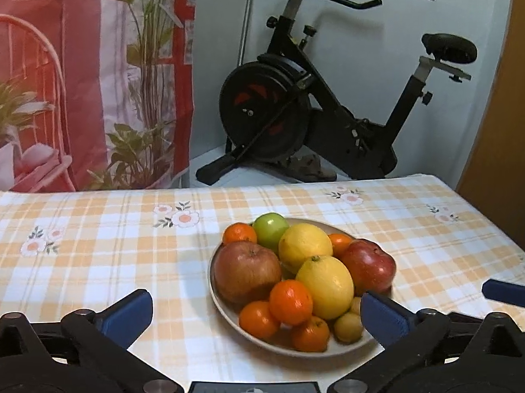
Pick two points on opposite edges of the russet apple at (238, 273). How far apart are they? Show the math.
Physical size ≈ 6.6 cm
Edge pixels: (213, 282), (279, 260)
Apparent size = √((279 − 213)² + (282 − 260)²) = 70 px
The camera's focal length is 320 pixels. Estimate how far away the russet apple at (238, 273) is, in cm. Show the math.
Depth = focal length × physical size / apparent size = 320 × 6.6 / 70 = 30.2 cm
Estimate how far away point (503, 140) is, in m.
0.660
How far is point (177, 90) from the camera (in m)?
0.913
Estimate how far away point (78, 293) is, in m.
0.303
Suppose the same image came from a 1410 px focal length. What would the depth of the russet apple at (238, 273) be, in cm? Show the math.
Depth = focal length × physical size / apparent size = 1410 × 6.6 / 70 = 132.9 cm
